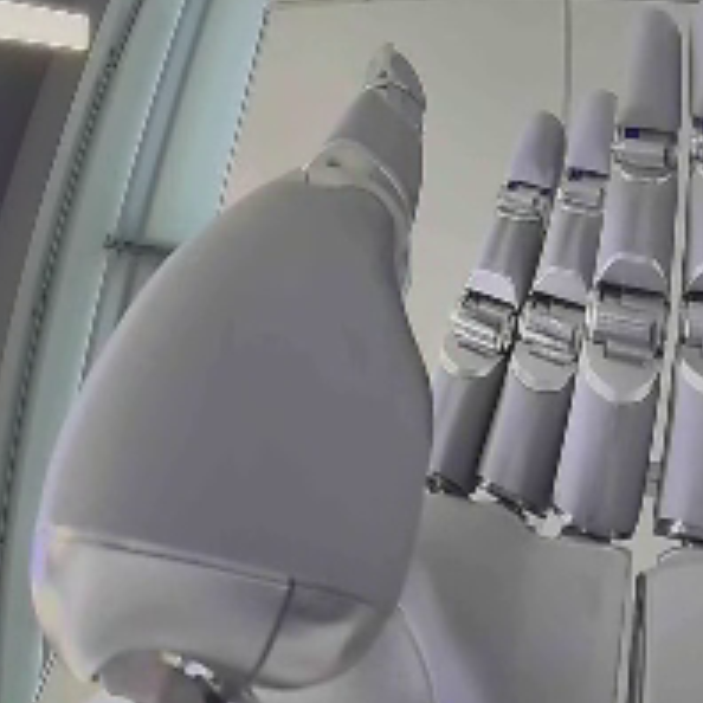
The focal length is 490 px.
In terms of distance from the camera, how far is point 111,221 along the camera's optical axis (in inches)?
68.51

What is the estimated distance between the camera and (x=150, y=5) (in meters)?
1.63

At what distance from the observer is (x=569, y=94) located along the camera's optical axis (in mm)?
763

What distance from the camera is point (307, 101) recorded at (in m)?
1.02

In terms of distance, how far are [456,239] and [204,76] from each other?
1.40m

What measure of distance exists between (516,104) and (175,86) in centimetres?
156.6

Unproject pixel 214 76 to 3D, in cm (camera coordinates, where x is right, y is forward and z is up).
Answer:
(-55.5, 173.4, 85.0)

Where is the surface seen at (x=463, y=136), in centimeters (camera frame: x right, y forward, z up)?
(21.2, 85.7, 32.1)

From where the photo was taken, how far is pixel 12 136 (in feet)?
4.30

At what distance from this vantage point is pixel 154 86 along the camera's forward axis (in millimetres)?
1799

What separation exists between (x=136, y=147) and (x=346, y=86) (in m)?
1.21

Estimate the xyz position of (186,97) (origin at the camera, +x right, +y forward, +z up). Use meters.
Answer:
(-0.695, 1.806, 0.810)

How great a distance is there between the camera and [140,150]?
184.0 centimetres

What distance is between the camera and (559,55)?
2.521 feet

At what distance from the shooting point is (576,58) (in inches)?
29.70
